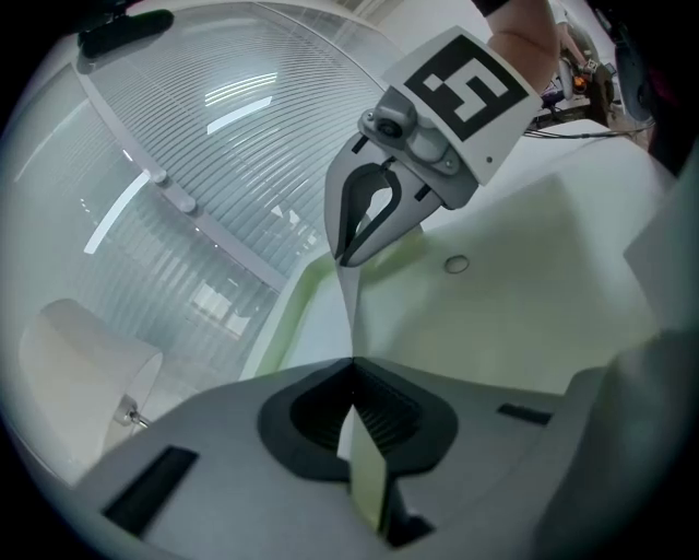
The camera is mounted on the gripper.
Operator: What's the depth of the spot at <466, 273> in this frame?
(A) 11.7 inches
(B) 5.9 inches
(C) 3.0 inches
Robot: (B) 5.9 inches
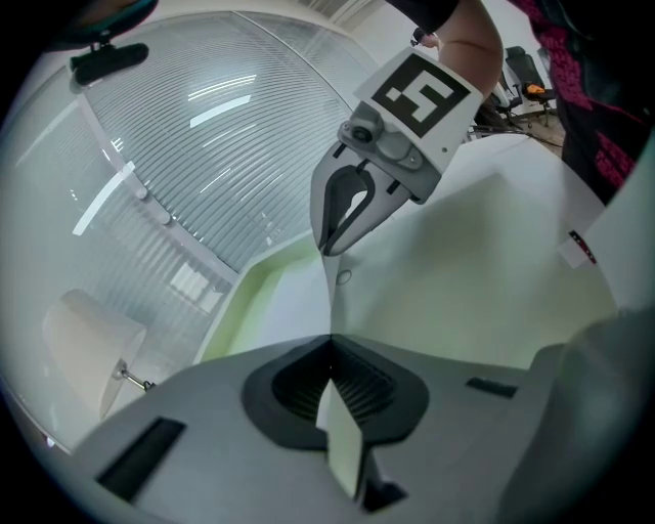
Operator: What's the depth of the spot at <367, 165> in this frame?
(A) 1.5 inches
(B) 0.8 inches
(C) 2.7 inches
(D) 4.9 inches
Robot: (D) 4.9 inches
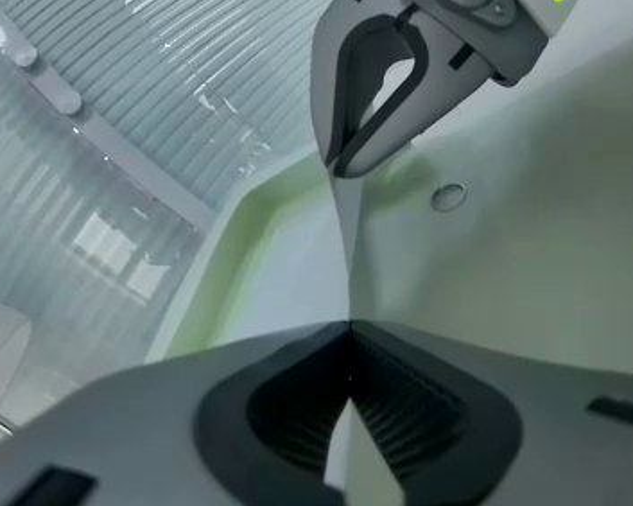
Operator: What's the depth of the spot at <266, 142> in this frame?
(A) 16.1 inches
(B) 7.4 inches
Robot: (A) 16.1 inches
